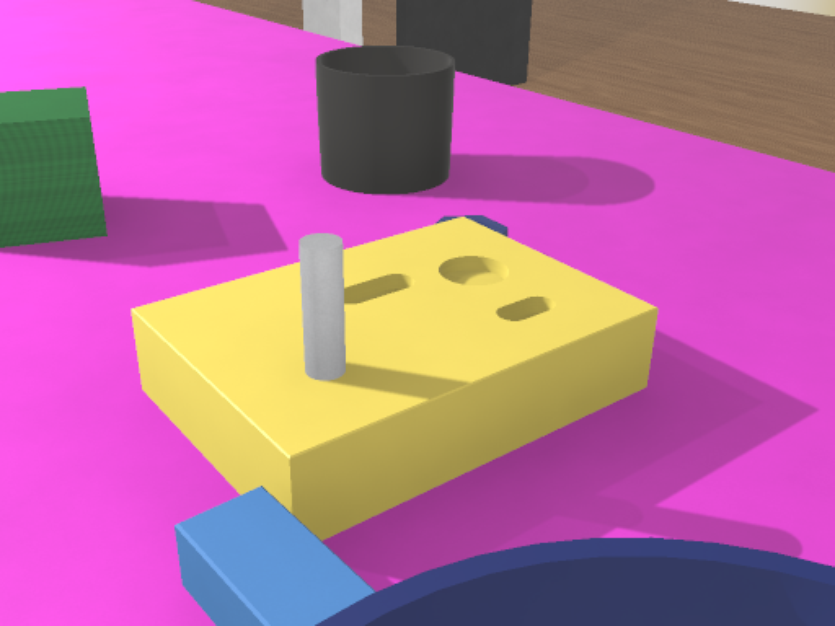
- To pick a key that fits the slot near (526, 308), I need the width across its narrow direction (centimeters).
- 1.1 cm
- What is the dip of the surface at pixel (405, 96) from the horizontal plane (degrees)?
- 89 deg
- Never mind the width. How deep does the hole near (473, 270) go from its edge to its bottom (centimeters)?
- 0.6 cm
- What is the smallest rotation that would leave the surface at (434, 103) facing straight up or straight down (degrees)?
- 89 deg
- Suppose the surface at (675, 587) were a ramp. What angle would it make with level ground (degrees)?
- 82 deg
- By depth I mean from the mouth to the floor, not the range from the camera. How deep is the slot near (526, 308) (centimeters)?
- 0.7 cm
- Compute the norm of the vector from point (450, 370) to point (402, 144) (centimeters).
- 24.2 cm
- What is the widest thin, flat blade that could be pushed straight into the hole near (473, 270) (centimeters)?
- 2.6 cm
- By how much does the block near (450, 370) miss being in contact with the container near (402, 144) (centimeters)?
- 11.6 cm
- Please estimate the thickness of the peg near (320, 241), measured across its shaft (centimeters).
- 1.2 cm
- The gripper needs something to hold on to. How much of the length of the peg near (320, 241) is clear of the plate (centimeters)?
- 4.2 cm
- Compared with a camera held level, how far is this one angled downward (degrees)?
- 27 deg
